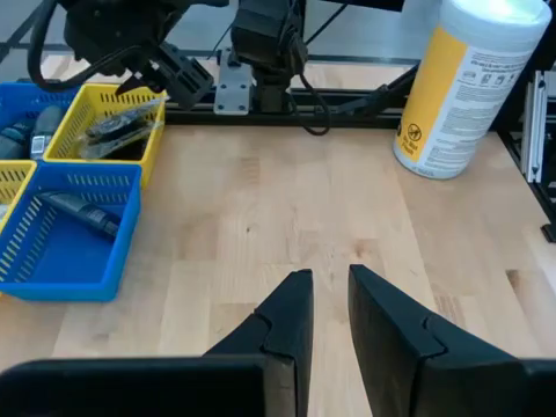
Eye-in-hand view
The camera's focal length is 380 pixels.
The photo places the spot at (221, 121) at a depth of 555 mm.
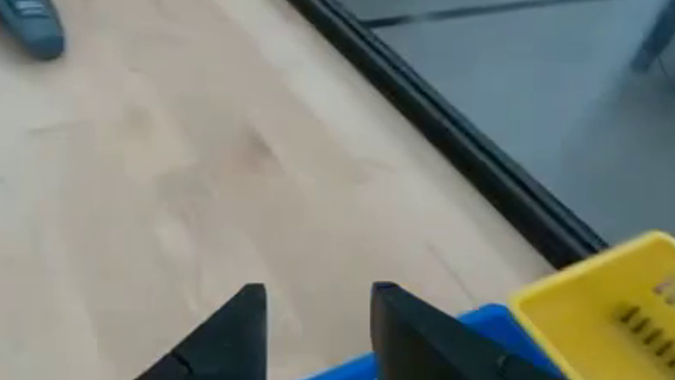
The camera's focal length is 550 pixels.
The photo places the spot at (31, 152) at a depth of 312 mm.
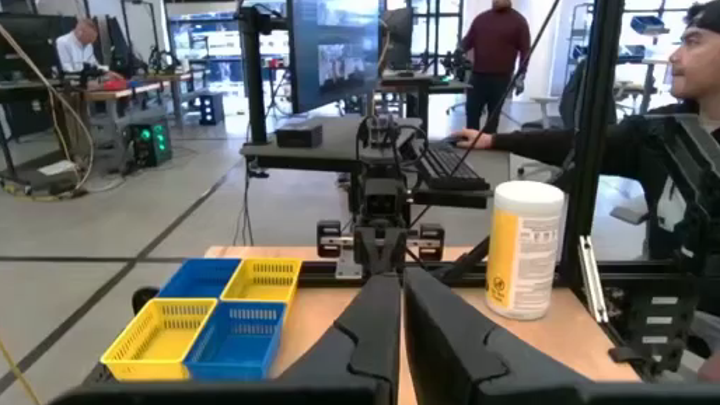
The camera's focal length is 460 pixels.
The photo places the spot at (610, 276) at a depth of 848 mm.
